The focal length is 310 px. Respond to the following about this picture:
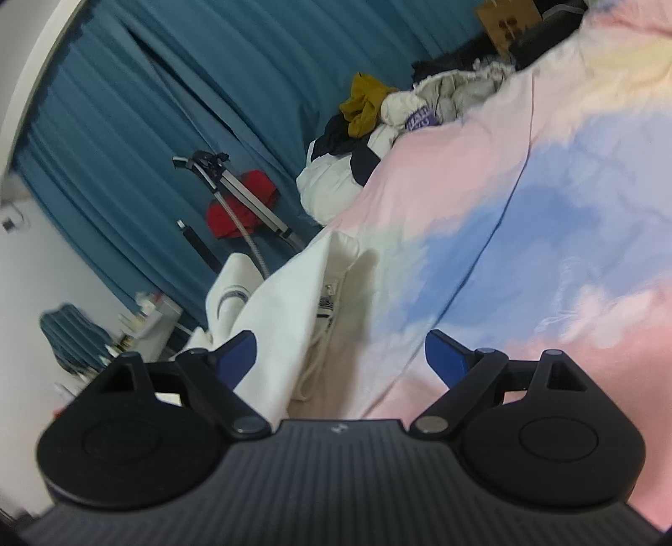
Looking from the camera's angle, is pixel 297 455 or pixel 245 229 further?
pixel 245 229

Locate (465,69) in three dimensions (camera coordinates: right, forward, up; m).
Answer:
(0.556, 1.124, 0.864)

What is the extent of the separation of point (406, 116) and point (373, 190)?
0.569 meters

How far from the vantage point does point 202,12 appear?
3.594 ft

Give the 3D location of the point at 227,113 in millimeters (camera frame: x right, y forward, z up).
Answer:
(-586, 1398, 764)

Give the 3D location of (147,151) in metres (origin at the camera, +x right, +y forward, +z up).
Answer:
(-1.090, 1.431, 0.623)

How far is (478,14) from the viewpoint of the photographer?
990 mm

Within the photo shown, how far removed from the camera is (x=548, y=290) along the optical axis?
0.727 feet

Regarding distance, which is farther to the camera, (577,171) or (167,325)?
(167,325)

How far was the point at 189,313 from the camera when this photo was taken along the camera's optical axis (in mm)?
1941

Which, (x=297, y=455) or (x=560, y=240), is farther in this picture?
(x=560, y=240)

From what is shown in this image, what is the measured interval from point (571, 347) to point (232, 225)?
5.117 ft

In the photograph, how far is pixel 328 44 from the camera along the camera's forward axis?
1263mm

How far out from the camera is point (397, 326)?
319mm

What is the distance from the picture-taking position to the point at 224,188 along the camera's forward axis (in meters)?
1.390

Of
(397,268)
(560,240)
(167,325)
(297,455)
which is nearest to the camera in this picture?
(297,455)

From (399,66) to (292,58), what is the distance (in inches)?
21.05

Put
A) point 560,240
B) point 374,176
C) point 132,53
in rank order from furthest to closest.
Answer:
point 132,53
point 374,176
point 560,240

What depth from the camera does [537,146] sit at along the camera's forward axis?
329 millimetres

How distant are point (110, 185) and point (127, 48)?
83.6cm

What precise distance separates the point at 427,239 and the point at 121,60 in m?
1.895

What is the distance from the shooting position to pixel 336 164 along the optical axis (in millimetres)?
1192

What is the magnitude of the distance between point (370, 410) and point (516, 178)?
309 mm
